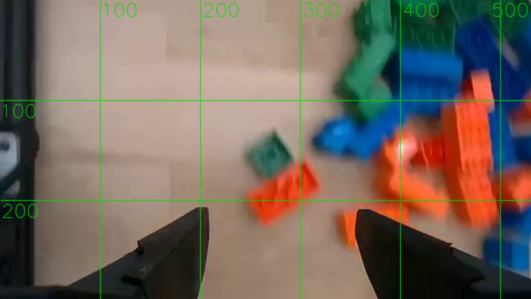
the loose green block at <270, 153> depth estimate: 11.1 inches
